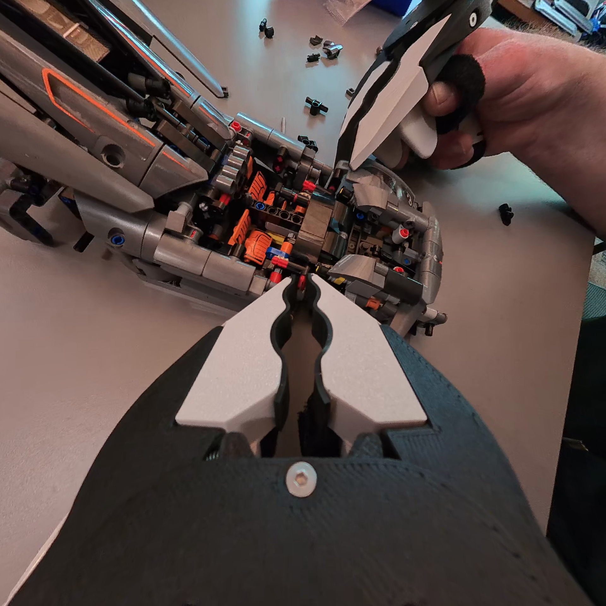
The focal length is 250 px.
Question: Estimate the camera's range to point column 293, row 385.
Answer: 0.16 m.

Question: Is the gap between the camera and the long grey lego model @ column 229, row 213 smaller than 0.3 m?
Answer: Yes.

